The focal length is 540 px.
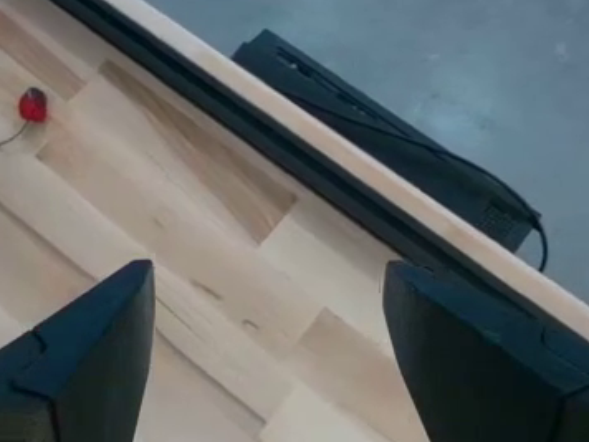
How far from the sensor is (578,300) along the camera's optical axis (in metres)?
0.340

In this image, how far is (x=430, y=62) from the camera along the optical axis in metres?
1.311

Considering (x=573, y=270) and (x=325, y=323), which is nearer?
(x=325, y=323)

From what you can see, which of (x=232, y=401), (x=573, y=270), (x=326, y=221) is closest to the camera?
(x=232, y=401)

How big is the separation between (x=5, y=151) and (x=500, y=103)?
1.173 meters

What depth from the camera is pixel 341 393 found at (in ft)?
1.070

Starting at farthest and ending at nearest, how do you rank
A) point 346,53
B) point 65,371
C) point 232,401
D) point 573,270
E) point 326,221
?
point 346,53 → point 573,270 → point 326,221 → point 232,401 → point 65,371

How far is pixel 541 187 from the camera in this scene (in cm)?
124.4

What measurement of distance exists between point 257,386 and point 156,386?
61 millimetres

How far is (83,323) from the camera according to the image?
0.241 ft

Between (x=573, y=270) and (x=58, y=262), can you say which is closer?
(x=58, y=262)

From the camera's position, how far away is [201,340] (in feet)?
1.085

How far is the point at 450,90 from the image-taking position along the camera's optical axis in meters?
1.294

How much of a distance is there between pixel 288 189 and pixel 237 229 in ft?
0.139

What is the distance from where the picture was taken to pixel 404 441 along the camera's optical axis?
0.321m

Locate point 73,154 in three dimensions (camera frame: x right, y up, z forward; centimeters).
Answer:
(-15.4, 4.6, 35.7)

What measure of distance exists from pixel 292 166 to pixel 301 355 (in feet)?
0.383

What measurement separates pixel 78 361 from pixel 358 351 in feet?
0.927

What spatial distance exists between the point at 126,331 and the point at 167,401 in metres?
0.263

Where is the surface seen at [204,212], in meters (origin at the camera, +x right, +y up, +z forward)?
(-0.060, 0.006, 0.350)

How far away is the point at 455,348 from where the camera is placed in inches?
3.34

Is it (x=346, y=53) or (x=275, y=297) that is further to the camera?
(x=346, y=53)

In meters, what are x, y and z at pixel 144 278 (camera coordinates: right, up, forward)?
(-0.026, -0.010, 0.093)
